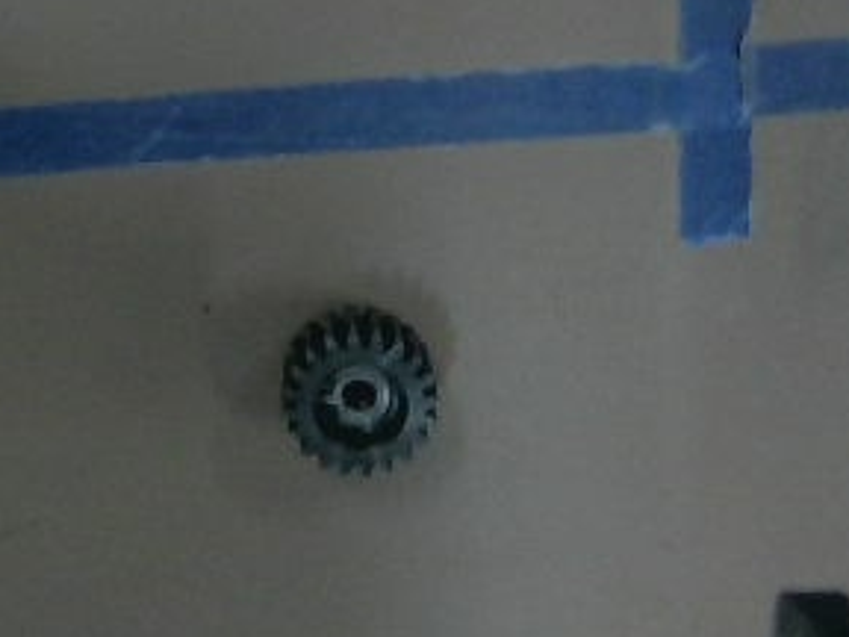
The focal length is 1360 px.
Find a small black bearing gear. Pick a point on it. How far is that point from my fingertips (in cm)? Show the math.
Where the fingertips would meet: at (346, 624), depth ≈ 16.0 cm
Small black bearing gear: at (361, 373), depth ≈ 19.1 cm
Ahead = object depth - fingertip depth = 19.1 - 16.0 = 3.1 cm
Right of the fingertips ≈ 0.4 cm
Down from the fingertips ≈ -2.4 cm
Distance = √(ahead² + right² + down²) = √(3.1² + 0.4² + (-2.4)²) = 3.9 cm
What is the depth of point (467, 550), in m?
0.205
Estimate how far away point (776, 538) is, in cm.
20.3
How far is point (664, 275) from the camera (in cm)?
19.4
